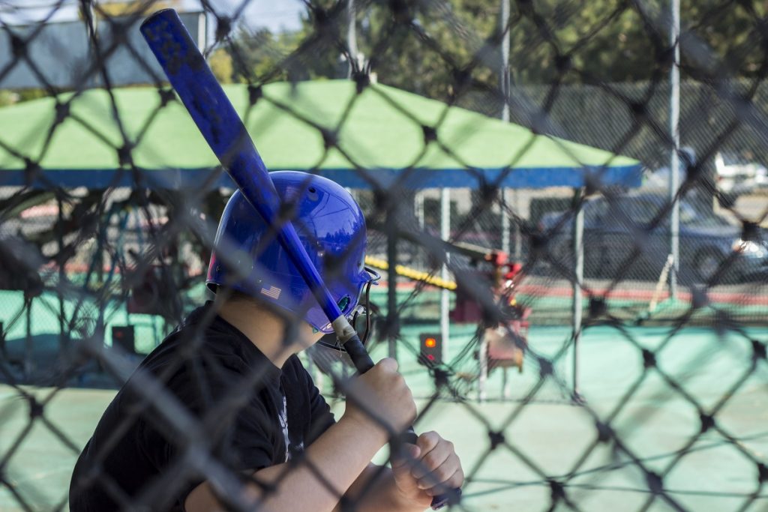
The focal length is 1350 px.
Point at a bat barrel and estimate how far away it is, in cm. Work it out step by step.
Position in the image: (225, 136)
Edge pixels: (154, 13), (336, 318)
Size in pixels = √((336 - 154)² + (318 - 13)²) = 355 px
Real size ≈ 46.5 cm
Distance = focal length · real size / size in pixels = 1350 · 46.5 / 355 = 176.8 cm
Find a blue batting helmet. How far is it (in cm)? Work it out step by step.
Position in the image: (316, 235)
Edge pixels: (212, 255), (365, 241)
Size in pixels = √((365 - 212)² + (255 - 241)²) = 154 px
Real size ≈ 22.7 cm
Distance = focal length · real size / size in pixels = 1350 · 22.7 / 154 = 199.0 cm
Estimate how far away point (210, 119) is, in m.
1.771
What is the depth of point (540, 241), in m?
1.848
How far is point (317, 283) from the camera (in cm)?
190.2
